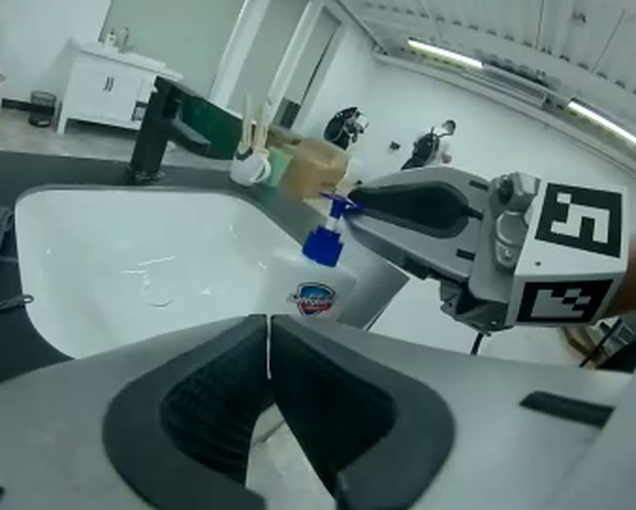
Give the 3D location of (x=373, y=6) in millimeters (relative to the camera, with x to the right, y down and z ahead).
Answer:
(1043, -3669, 3305)

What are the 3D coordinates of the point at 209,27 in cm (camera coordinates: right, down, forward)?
(-119.0, -261.1, 241.8)

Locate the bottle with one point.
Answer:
(315, 298)

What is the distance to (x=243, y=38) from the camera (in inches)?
107.09

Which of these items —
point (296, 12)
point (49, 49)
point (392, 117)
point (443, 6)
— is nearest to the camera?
point (49, 49)

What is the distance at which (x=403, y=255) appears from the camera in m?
0.21

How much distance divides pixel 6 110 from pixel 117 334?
3014 millimetres

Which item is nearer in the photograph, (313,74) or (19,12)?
(19,12)

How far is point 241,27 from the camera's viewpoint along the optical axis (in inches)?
103.61

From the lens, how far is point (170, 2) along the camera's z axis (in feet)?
6.23

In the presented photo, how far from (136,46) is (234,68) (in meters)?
1.28

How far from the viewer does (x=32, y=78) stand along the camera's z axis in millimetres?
1386

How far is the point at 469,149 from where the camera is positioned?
412.6 centimetres

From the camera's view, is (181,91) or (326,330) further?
(181,91)

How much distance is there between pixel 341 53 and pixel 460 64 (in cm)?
197.0

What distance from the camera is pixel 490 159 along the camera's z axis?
13.150ft

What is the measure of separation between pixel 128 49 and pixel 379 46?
4346 millimetres

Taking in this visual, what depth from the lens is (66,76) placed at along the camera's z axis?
1617 mm
